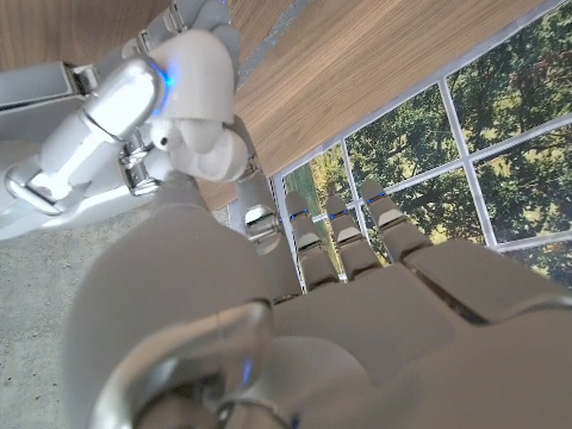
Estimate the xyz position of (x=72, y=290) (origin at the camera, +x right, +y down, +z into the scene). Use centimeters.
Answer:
(-50.3, 16.5, 64.2)

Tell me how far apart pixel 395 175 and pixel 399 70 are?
0.155 m

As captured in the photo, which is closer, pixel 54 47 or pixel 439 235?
pixel 54 47

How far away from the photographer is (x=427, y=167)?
43.4cm

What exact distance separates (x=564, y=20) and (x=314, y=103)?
0.324 m

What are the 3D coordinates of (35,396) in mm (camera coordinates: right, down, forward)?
(-518, 347, 561)

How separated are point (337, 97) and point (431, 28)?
14.9 cm

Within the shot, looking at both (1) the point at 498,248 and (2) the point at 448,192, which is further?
(2) the point at 448,192

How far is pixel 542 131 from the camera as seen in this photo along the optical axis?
0.333 metres

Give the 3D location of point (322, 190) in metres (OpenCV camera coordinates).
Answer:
(0.083, -0.049, 0.590)

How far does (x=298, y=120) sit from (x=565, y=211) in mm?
400

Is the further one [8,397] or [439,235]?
[8,397]

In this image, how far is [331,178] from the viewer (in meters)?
0.570

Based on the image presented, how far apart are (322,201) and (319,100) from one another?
210mm

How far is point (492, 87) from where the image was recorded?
37.0cm

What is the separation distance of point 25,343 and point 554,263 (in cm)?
95.6

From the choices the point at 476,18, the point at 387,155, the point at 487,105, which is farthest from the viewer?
the point at 387,155

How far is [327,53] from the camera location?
35.2 cm

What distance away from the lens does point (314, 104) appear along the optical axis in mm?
450

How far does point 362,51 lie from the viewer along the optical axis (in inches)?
14.14

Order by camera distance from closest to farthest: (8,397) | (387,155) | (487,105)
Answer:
(487,105) → (387,155) → (8,397)

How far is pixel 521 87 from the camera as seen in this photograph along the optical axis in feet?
1.143

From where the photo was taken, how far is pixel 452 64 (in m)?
0.406
